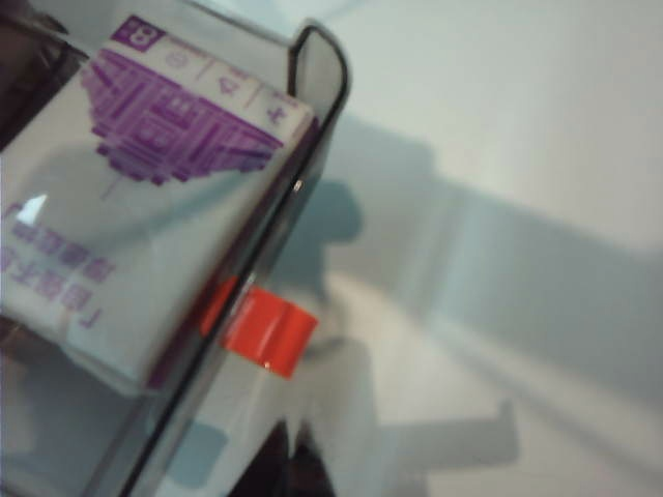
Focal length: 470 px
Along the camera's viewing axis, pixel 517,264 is 0.20 m out.
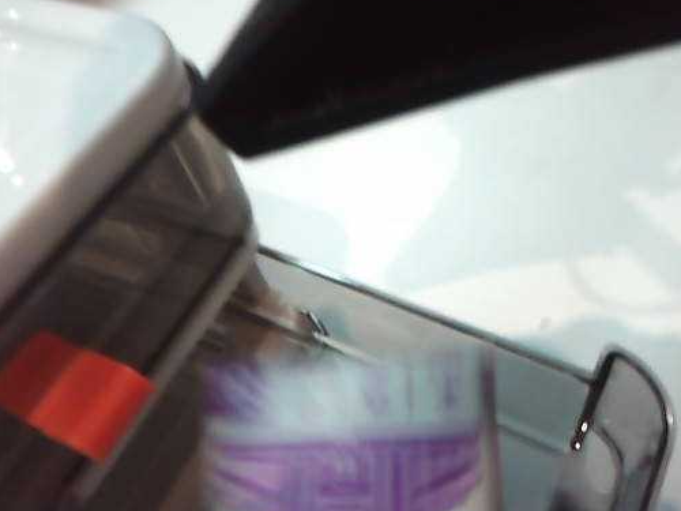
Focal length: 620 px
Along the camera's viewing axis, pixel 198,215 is 0.15 m out.
